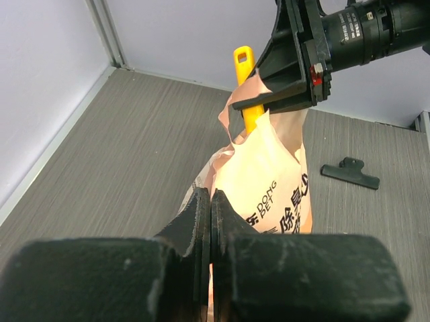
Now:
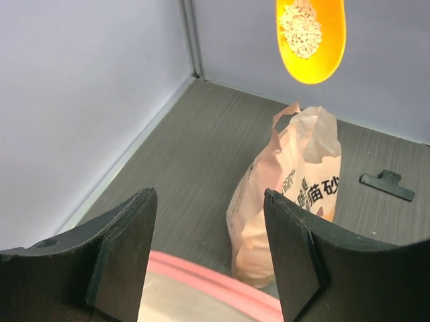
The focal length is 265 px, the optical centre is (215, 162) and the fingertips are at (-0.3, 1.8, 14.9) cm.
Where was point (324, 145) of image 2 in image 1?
[293, 136]
